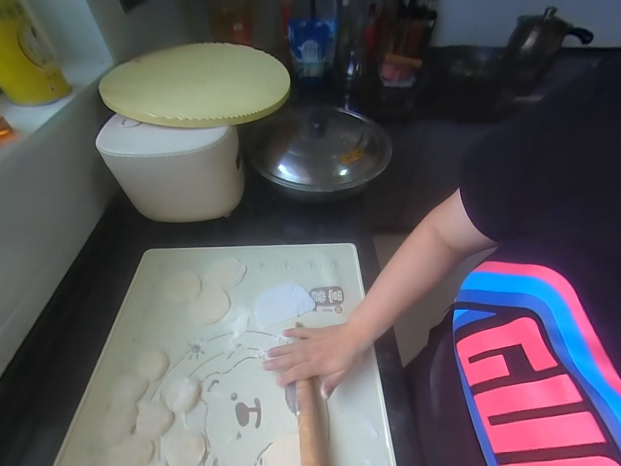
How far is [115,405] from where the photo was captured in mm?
409

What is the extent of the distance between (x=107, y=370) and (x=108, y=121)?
1.478ft

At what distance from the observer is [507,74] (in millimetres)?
1107

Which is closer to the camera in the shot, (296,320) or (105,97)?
(296,320)

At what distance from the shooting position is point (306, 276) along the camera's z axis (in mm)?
558

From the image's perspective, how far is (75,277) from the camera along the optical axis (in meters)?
0.683

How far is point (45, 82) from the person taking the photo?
0.509 metres

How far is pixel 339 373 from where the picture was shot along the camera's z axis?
40.8 cm

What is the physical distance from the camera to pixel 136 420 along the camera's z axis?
39.9 centimetres

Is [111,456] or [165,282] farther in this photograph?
[165,282]

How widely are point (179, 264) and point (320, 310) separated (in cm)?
29.4

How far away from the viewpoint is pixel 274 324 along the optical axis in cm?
49.4

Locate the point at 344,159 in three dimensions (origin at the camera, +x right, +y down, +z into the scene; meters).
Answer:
(0.073, -0.156, 0.598)

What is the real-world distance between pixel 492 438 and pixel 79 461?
49.0 centimetres

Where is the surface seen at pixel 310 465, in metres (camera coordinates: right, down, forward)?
(0.000, 0.285, 0.347)

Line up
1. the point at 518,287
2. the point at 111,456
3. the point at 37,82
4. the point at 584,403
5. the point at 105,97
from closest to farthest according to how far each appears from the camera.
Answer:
the point at 584,403 → the point at 518,287 → the point at 111,456 → the point at 37,82 → the point at 105,97

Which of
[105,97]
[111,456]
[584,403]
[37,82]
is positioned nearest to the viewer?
[584,403]

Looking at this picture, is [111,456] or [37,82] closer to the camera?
[111,456]

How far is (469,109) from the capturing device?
44.44 inches

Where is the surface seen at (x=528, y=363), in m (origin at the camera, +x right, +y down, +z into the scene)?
(0.144, 0.086, 0.187)

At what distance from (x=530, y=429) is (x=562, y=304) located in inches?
3.17

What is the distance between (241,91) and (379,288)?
3.049ft

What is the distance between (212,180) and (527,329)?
534 millimetres
